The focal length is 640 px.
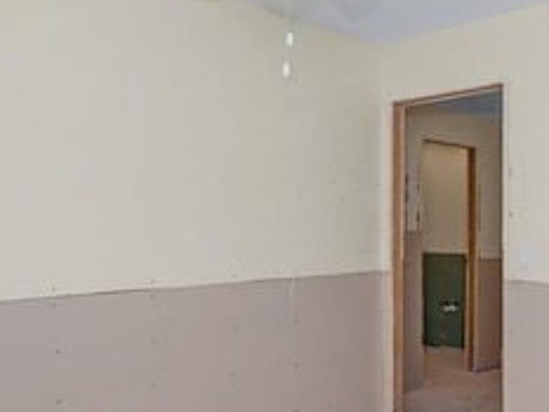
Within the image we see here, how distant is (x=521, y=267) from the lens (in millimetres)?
3080

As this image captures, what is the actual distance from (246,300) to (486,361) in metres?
3.23

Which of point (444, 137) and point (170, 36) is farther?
point (444, 137)

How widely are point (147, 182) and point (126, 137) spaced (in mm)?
207

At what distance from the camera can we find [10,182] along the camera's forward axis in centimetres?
267

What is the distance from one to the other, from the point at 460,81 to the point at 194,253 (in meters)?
1.68

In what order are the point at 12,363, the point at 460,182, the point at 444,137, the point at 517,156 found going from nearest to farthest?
the point at 12,363
the point at 517,156
the point at 444,137
the point at 460,182

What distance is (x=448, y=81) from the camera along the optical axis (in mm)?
3500

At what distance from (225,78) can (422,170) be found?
3.29m

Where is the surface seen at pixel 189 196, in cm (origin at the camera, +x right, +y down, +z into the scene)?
(-36, -3, 311)

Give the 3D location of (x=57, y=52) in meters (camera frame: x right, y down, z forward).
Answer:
(-0.81, -0.59, 2.79)

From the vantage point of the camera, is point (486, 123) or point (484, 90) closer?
point (484, 90)

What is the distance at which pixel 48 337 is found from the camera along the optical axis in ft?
8.93

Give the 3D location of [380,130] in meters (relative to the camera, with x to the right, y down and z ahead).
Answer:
(0.68, -0.46, 3.92)

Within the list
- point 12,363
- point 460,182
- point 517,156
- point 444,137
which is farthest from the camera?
point 460,182

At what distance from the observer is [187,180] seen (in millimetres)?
3098

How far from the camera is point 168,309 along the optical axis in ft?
9.90

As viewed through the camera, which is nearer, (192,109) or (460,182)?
(192,109)

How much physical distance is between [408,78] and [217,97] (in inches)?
47.5

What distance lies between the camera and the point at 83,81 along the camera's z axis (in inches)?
112

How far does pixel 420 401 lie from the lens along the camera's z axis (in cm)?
468

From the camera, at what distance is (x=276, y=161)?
11.2 ft

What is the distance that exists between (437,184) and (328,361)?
3213mm
